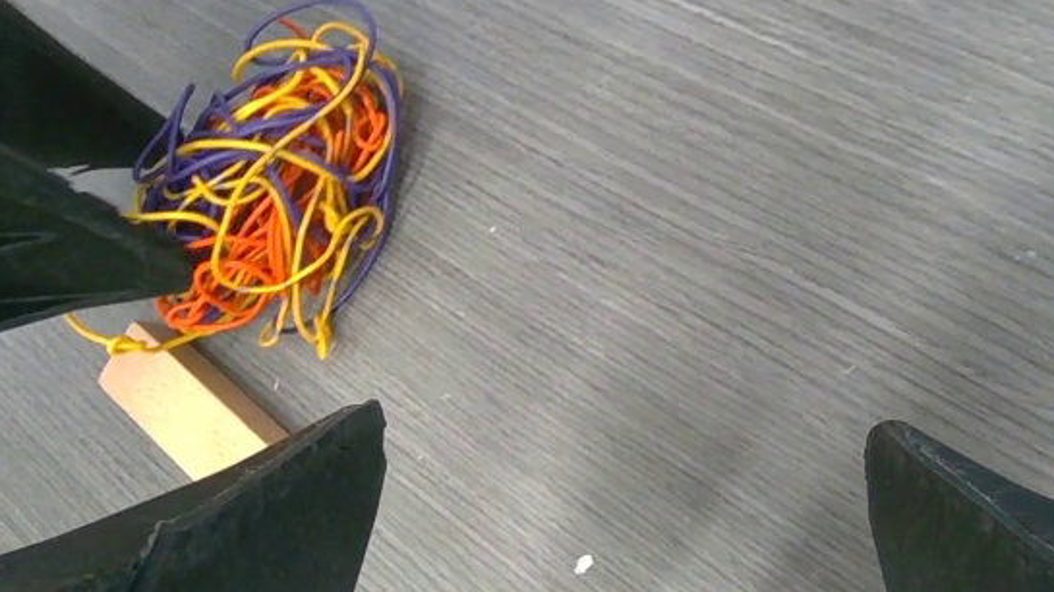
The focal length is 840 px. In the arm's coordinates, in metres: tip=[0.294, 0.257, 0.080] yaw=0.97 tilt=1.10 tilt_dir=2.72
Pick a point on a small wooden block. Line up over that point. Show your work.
Small wooden block: at (178, 397)
Spot straight below the gripper: (712, 451)
Offset right in the image ≈ -0.162 m
Offset up in the image ≈ 0.017 m
Image right, in the arm's axes = (cos(yaw), sin(yaw)) = (cos(0.97), sin(0.97)) = (0.565, 0.825)
Image up, in the arm's axes = (-sin(yaw), cos(yaw)) = (-0.825, 0.565)
Move = offset right * image right + offset up * image up = -0.162 * (0.565, 0.825) + 0.017 * (-0.825, 0.565) = (-0.106, -0.124) m
Target = tip + move = (0.294, 0.257) + (-0.106, -0.124) = (0.188, 0.133) m
Length of the move = sqrt((-0.106)^2 + (-0.124)^2) = 0.163 m
Lined up before the move (within 0.02 m)? 0.163 >= 0.02, so no
